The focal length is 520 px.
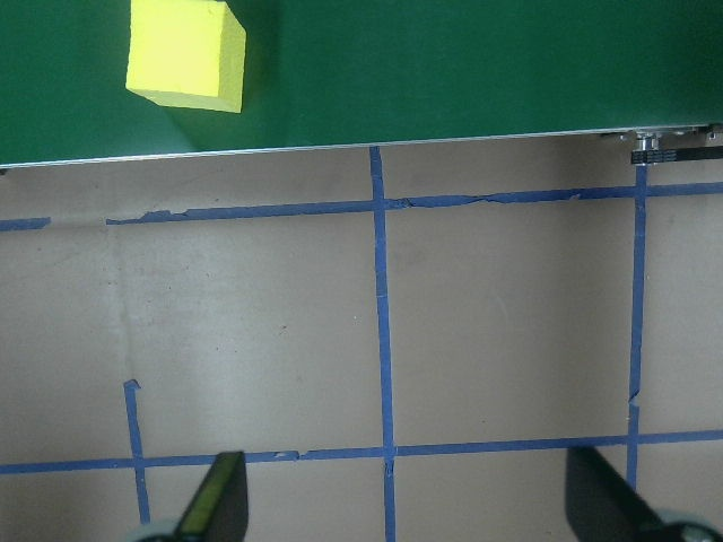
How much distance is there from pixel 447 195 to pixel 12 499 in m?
0.54

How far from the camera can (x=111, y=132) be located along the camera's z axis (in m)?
0.40

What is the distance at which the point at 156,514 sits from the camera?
54.1 cm

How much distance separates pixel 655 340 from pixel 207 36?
0.48 meters

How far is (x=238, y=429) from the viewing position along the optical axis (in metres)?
0.53

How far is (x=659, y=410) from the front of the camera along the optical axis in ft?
1.72

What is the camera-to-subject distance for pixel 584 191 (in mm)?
494

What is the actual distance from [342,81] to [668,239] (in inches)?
13.53

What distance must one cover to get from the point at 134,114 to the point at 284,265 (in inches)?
7.22

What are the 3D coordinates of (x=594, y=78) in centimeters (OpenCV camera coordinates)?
(17.4, -14.6, 39.7)

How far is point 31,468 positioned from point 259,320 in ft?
0.94

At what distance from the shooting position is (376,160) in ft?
1.61

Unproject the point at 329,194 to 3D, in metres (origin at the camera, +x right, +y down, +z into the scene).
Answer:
(-0.035, -0.071, 0.494)

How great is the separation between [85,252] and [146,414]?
6.77 inches

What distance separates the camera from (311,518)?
1.777 feet

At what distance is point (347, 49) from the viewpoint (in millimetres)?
394

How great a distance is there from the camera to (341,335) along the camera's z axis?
1.686 ft

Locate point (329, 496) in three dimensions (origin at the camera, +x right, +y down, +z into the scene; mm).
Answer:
(-38, 233, 538)
